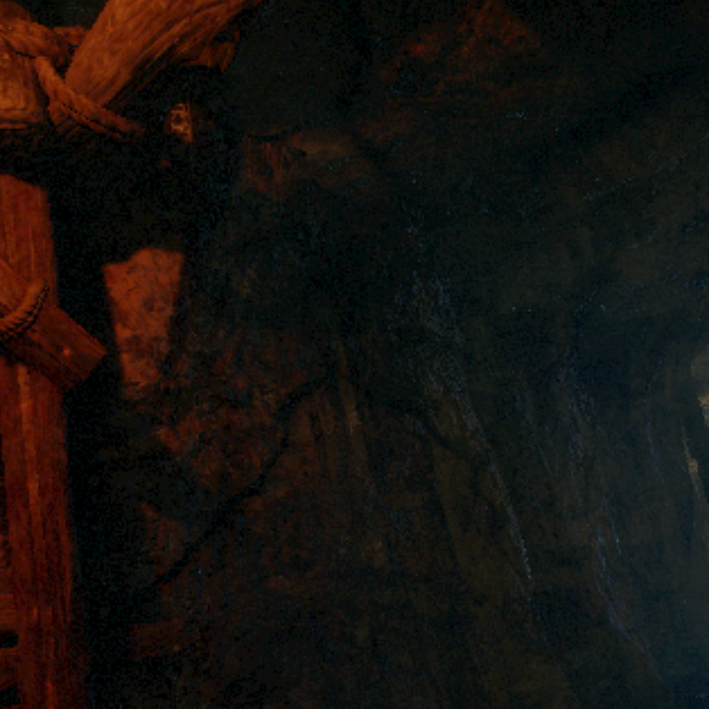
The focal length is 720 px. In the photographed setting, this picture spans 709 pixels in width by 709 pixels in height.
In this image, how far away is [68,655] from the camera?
255 centimetres

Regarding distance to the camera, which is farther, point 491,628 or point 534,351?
point 534,351

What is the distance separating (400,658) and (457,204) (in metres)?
3.46

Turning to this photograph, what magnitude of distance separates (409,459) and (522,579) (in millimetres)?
1351

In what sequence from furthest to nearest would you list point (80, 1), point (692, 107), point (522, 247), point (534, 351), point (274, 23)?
point (534, 351), point (522, 247), point (692, 107), point (274, 23), point (80, 1)

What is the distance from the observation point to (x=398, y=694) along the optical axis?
4.43 metres

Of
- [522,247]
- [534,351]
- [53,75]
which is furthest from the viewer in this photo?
[534,351]

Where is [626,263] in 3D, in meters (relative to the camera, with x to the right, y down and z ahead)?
(2.84, -0.94, 7.28)

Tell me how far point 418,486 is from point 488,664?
4.46 feet

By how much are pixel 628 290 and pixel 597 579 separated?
3.32 metres

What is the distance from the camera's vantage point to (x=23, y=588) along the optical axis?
8.75 ft

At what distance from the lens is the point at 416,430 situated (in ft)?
17.7

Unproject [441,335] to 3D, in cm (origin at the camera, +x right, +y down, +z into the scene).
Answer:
(80, -15, 636)

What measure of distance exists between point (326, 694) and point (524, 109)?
12.6 ft

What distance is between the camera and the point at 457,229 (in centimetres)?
613

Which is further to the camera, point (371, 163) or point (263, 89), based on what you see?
point (371, 163)

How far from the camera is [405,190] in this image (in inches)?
220

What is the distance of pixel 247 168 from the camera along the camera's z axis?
15.2 ft

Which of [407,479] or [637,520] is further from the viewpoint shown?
[637,520]

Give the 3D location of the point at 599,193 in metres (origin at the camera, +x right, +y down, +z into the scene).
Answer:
(1.99, -1.29, 5.73)

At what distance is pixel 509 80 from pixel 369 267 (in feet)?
5.52

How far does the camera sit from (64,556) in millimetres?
2710

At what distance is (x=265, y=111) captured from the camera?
447cm
